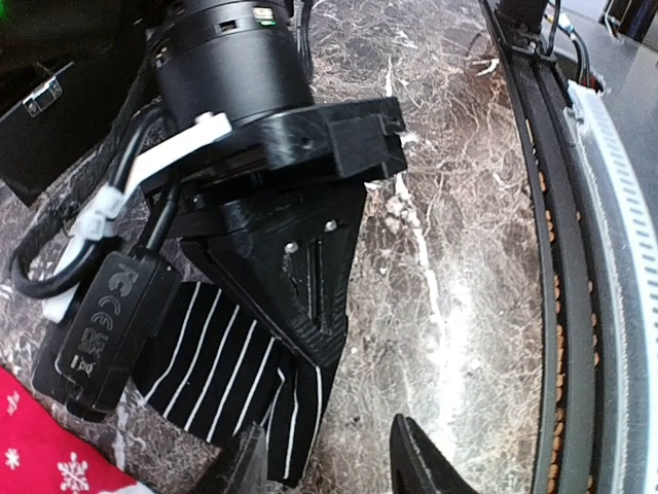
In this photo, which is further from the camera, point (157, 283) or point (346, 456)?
point (346, 456)

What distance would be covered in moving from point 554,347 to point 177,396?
0.204 meters

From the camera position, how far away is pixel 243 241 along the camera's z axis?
10.3 cm

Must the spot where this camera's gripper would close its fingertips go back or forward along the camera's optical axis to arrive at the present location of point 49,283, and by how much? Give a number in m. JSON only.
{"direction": "back", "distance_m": 0.024}

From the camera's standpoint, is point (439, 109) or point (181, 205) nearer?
point (181, 205)

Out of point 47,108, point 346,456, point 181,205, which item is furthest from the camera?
point 47,108

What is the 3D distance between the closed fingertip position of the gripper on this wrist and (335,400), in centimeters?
7.0

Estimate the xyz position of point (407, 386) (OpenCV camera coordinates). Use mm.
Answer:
(42, 67, 160)

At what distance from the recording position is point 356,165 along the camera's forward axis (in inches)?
3.84

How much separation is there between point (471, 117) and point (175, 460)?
30.9cm

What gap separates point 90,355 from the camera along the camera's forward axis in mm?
73

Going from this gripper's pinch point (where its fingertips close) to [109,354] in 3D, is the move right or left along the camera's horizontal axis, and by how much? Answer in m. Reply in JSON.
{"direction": "left", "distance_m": 0.056}

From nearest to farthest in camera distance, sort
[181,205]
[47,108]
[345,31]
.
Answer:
[181,205], [47,108], [345,31]

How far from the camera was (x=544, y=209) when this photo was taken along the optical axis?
213 mm

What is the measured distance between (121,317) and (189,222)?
0.046 m

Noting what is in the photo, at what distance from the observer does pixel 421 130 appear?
0.814 ft

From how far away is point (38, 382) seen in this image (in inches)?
2.50

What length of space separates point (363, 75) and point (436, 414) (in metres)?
0.269

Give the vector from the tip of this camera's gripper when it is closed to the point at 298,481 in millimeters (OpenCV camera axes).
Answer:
(-12, 51, 42)

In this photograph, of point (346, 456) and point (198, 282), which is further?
point (198, 282)

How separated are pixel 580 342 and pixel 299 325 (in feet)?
0.544

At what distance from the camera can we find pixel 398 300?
0.182m

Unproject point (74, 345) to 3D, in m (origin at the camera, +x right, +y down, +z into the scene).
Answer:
(-0.060, 0.024, 0.070)

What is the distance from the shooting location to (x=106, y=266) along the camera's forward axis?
78 mm

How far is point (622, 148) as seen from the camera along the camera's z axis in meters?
0.244

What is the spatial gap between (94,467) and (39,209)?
0.201 m

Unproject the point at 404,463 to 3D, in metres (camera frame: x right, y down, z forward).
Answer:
(0.020, 0.051, 0.072)
